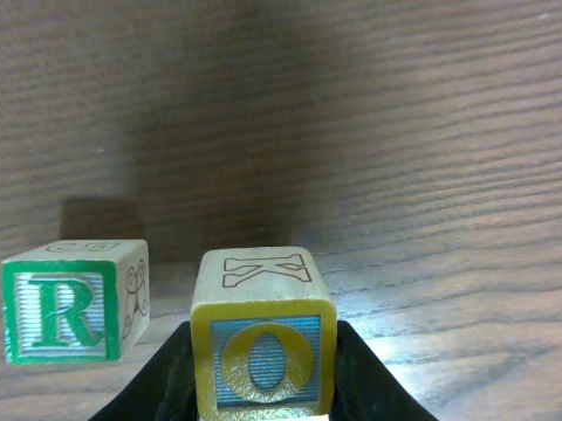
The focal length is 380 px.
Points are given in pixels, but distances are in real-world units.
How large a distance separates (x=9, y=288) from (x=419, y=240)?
122 mm

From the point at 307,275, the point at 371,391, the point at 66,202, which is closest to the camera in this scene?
the point at 371,391

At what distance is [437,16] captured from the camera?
125 mm

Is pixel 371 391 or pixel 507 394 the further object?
pixel 507 394

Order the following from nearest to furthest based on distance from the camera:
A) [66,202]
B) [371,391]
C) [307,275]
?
[371,391] → [307,275] → [66,202]

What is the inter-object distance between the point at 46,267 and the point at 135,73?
6.5 cm

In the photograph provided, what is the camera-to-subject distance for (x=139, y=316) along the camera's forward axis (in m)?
0.113

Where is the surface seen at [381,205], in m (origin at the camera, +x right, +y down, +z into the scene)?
(0.033, -0.002, 0.129)

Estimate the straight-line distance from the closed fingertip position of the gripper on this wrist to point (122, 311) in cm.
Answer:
3.5

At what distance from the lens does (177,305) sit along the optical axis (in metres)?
0.126

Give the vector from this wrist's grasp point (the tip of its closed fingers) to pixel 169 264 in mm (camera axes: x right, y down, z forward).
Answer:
(-30, -16, 30)

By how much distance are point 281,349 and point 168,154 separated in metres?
0.074

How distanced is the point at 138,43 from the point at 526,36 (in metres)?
0.126

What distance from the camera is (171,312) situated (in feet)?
0.415

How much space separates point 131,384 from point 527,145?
138 mm

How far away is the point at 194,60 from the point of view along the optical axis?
4.71 inches

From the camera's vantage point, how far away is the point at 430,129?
5.07 inches

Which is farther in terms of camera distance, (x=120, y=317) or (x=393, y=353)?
(x=393, y=353)

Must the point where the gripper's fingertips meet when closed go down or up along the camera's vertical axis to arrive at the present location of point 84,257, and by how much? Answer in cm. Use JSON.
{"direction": "up", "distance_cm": 2.2}

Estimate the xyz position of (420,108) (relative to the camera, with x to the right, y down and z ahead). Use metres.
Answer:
(0.046, -0.034, 0.128)

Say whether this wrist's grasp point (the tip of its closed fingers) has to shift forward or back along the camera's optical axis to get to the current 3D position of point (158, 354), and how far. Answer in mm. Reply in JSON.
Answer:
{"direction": "back", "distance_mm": 19}

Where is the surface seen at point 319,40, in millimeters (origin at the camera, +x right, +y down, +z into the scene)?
(12, -55, 123)

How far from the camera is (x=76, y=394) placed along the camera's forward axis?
0.414 feet

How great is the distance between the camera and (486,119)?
0.131 m

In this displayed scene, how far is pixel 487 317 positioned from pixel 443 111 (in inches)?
2.87

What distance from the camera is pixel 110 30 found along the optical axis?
0.383 feet
